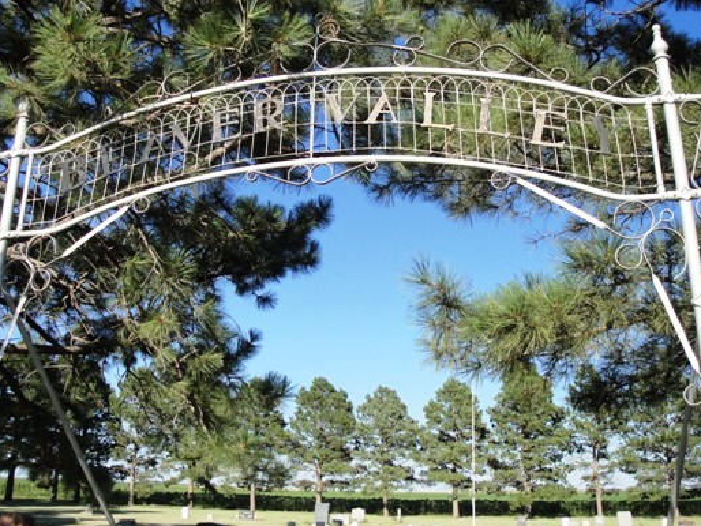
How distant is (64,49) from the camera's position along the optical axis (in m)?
3.71

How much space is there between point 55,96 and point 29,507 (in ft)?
84.7

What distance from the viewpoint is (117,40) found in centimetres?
390

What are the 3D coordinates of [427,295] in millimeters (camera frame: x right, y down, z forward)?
(470, 195, 4228)

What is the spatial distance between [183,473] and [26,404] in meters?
26.0

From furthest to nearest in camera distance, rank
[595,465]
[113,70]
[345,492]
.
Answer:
1. [345,492]
2. [595,465]
3. [113,70]

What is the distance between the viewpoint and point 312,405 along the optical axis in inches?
1221

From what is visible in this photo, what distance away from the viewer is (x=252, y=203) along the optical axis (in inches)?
264

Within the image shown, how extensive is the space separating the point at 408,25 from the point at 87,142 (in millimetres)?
2584

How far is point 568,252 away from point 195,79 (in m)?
2.54

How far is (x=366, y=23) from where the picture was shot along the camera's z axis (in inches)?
188

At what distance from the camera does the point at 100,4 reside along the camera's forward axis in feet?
15.5

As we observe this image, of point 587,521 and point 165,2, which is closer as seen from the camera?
point 165,2

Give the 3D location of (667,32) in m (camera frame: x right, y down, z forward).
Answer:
(2.54, -1.85, 5.51)

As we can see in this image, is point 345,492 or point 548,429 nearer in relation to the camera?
point 548,429

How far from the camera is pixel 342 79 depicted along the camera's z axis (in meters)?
3.60

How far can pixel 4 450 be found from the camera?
19671 millimetres

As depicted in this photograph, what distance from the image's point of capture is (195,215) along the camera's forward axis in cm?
553

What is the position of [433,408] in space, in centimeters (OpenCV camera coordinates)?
(351, 617, 2948)

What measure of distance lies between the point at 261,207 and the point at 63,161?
10.8 feet

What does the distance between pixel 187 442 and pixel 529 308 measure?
4.99m

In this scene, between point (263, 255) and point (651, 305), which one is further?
point (263, 255)

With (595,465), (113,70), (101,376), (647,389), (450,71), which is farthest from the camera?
(595,465)
